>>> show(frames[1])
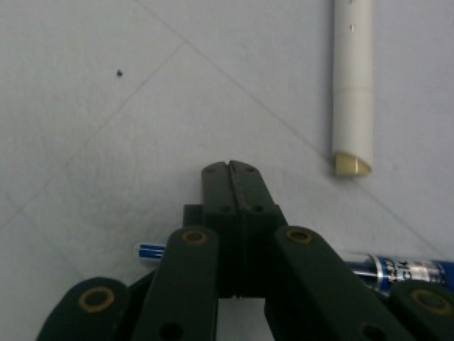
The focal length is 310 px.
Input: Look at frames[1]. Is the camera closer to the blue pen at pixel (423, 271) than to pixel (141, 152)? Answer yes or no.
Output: yes
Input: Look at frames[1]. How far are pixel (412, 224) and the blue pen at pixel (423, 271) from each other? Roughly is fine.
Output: about 27 millimeters
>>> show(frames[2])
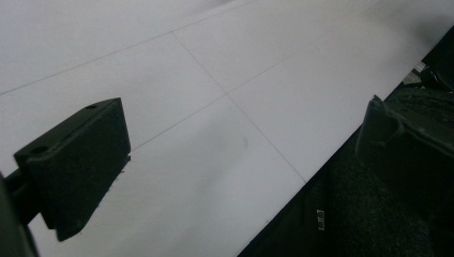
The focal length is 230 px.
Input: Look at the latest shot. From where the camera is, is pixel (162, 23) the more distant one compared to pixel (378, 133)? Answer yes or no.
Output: yes
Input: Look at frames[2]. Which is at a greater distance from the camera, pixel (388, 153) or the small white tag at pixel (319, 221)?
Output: the small white tag at pixel (319, 221)
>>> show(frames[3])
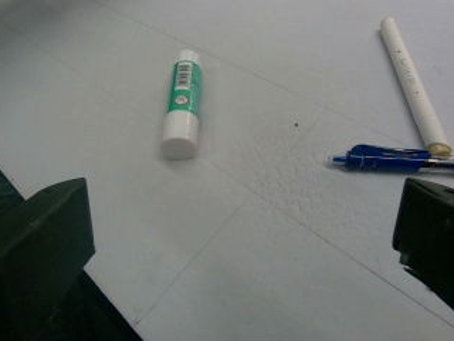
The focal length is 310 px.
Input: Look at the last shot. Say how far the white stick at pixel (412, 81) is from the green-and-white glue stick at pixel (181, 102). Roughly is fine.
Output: about 172 millimeters
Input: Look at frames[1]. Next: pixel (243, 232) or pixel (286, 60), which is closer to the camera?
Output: pixel (243, 232)
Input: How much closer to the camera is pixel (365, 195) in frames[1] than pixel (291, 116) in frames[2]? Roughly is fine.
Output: 113 millimeters
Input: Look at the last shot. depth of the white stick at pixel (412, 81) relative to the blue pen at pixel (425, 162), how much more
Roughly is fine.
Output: about 35 millimeters
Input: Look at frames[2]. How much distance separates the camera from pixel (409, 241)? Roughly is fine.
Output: about 188 millimeters
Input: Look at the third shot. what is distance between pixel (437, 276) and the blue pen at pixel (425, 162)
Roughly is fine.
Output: about 143 millimeters
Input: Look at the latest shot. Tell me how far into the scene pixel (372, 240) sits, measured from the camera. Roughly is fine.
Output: about 183 millimeters
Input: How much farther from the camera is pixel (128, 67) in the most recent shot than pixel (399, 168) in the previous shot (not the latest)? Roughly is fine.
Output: 226 millimeters
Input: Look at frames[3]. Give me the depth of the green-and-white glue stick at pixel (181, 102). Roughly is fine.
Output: about 224 millimeters
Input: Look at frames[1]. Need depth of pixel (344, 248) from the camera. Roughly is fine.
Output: about 111 millimeters
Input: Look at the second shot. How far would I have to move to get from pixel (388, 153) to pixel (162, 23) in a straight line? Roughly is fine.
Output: about 240 millimeters
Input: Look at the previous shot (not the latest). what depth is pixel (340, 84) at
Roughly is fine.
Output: about 265 millimeters
